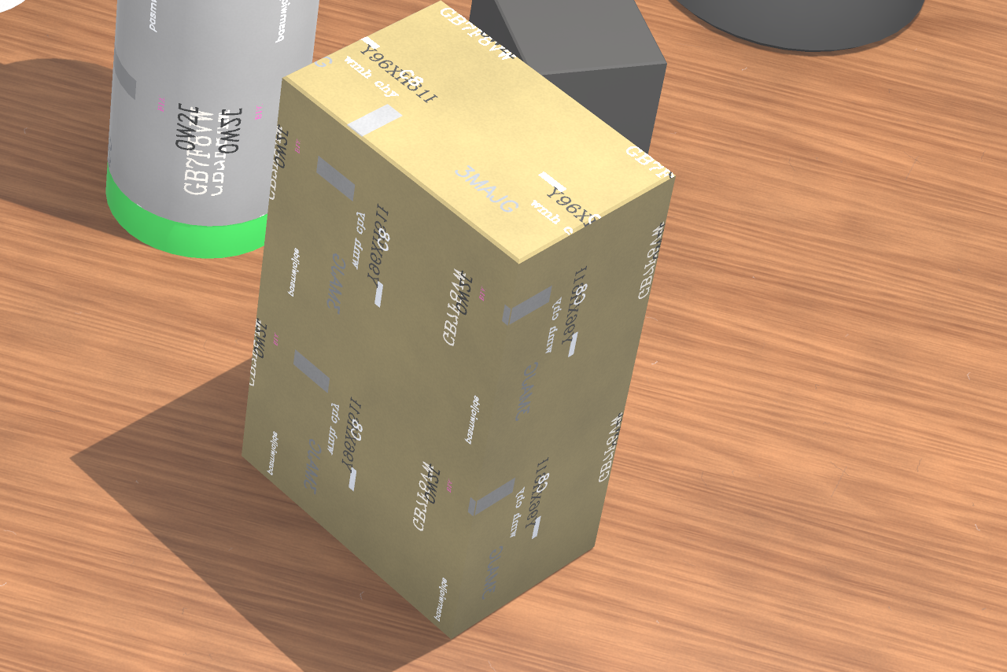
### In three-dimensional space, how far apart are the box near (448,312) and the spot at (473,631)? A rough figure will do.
about 125 millimeters

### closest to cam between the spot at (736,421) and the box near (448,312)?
the box near (448,312)

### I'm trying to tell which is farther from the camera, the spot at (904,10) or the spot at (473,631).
the spot at (904,10)

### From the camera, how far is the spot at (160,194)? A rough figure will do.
about 1093 millimeters

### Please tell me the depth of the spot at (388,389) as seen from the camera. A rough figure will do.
about 965 millimeters

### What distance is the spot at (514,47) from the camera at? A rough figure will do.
about 1109 millimeters

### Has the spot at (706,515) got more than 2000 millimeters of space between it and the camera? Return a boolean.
false

